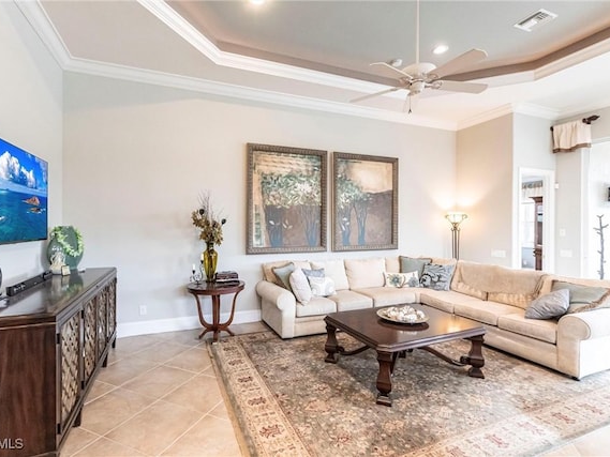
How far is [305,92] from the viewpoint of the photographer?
4.50m

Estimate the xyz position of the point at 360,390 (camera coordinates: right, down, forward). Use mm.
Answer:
(459, 1346, 2659)

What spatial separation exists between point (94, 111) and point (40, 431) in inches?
132

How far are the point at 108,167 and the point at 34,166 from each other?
103 centimetres

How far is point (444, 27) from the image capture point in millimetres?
3396

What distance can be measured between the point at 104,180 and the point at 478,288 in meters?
5.03

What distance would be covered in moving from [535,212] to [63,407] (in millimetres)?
9198

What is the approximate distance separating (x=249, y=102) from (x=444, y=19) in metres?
2.50

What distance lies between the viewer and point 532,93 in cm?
466

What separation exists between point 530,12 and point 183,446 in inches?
187

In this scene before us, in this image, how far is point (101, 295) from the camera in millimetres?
2762

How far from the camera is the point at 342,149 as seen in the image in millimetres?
5087

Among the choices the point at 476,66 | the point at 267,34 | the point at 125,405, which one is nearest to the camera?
the point at 125,405

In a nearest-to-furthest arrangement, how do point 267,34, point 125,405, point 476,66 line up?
point 125,405 → point 267,34 → point 476,66

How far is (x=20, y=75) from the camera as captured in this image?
2547 mm

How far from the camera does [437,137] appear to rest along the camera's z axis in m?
5.92

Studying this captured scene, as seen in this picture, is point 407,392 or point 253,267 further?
point 253,267

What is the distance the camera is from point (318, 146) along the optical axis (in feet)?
16.1

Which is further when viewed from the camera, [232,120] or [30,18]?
[232,120]

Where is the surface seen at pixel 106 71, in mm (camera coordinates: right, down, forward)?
(-2348, -1862, 3658)

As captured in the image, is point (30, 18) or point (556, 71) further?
point (556, 71)

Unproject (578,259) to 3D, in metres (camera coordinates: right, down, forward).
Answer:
(4.29, 0.49, 5.17)

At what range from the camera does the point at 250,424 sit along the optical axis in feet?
7.18
